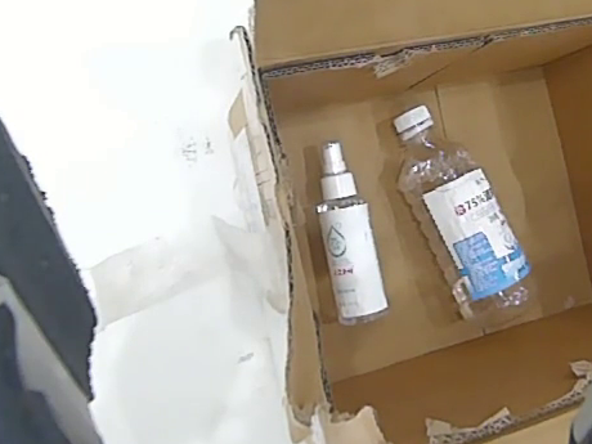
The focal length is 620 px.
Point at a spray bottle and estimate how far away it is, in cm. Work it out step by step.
Position in the image: (348, 251)
Opposite edges: (329, 142), (365, 321)
Apparent size = sqrt((365 - 329)**2 + (321 - 142)**2) = 183 px
True size ~ 14.0 cm
Depth = focal length * true size / apparent size = 620 * 14.0 / 183 = 47.4 cm
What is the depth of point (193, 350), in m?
0.470
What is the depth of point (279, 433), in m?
0.480
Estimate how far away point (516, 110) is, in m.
0.563
